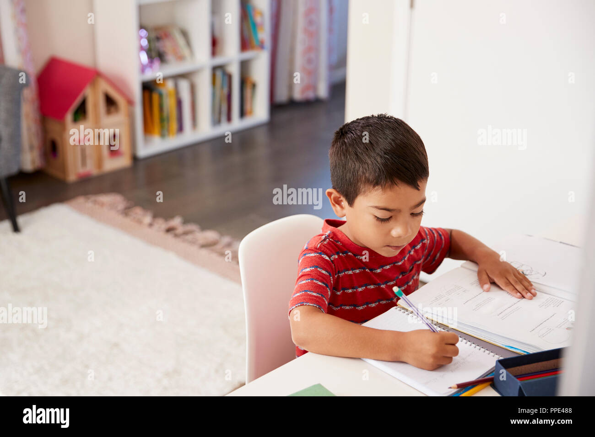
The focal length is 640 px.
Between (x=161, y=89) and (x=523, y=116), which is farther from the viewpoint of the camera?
(x=161, y=89)

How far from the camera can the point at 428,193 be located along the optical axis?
97.8 inches

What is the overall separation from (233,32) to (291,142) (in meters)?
0.81

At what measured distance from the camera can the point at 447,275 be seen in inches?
50.2

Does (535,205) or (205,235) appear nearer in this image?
(535,205)

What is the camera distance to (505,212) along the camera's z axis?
2309 mm

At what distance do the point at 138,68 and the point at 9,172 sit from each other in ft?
3.69

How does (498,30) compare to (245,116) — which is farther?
(245,116)

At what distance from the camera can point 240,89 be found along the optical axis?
4.43m

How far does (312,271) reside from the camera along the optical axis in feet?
3.65

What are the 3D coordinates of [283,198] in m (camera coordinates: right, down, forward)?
(-0.07, -0.11, 3.38)

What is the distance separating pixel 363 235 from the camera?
1.14 meters

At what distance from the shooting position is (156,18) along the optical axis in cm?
405

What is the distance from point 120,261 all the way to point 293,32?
297 cm

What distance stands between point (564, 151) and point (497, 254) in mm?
1001

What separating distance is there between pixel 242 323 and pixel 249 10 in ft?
8.67

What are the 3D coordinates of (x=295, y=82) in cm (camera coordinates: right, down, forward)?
(-2, -109, 509)

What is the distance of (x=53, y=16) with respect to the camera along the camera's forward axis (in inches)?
144

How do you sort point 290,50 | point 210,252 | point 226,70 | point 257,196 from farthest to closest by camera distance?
point 290,50
point 226,70
point 257,196
point 210,252

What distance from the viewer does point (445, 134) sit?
238cm

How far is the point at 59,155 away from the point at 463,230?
2.25 metres

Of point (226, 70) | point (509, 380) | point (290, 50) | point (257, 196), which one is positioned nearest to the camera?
point (509, 380)

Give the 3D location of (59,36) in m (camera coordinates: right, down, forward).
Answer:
(-1.39, -1.06, 3.70)
